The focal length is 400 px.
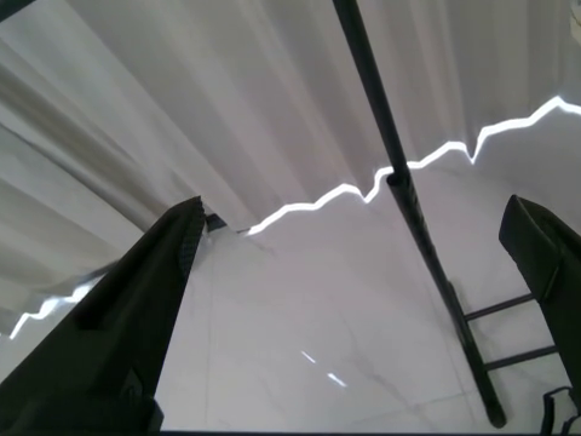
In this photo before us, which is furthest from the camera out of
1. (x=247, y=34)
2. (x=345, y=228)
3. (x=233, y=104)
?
(x=345, y=228)

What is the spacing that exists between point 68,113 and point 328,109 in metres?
0.784

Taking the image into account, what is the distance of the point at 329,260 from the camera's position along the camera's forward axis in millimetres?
1421

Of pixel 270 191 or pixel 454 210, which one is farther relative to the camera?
pixel 270 191

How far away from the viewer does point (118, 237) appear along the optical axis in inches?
60.25

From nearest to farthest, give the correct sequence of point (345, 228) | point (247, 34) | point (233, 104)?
point (247, 34)
point (233, 104)
point (345, 228)

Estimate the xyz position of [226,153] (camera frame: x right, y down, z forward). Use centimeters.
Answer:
(-21.7, -22.5, 139.7)

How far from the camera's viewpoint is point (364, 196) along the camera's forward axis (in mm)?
1514

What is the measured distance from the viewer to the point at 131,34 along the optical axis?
3.421 ft

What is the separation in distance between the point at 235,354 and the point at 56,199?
791 millimetres

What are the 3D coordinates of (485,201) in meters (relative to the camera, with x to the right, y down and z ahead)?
(0.661, -0.055, 1.278)

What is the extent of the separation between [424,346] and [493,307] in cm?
22.8

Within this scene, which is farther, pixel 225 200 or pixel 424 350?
pixel 225 200

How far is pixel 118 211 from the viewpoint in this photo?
1473 mm

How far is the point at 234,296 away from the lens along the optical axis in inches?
60.05

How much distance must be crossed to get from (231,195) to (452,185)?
817mm

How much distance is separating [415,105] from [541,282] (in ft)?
4.136

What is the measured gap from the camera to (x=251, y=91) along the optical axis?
1223 millimetres

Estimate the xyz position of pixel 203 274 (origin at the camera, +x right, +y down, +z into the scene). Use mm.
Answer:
(-352, 234, 1659)

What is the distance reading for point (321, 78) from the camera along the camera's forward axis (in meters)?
1.215

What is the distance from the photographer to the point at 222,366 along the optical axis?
4.528 feet

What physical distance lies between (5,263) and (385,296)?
1545 millimetres

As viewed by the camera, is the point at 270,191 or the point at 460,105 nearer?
the point at 460,105
